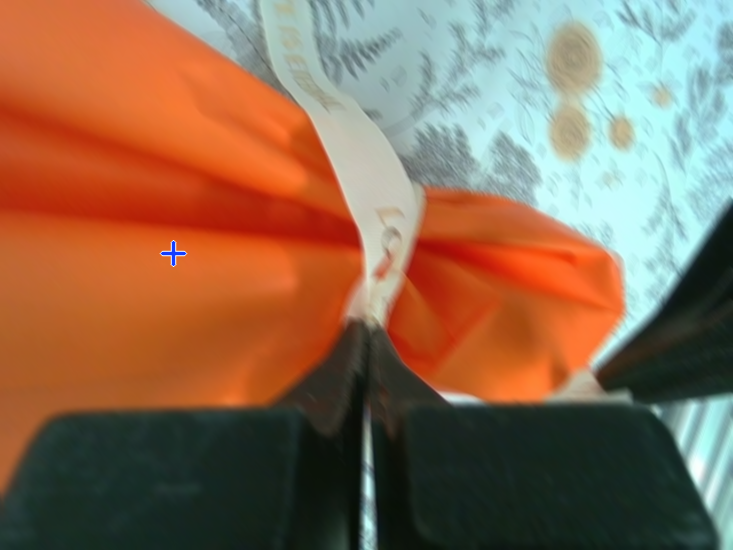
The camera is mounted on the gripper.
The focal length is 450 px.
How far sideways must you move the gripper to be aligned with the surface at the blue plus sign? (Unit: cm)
left by 7.2

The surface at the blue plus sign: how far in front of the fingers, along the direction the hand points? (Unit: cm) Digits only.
3.1

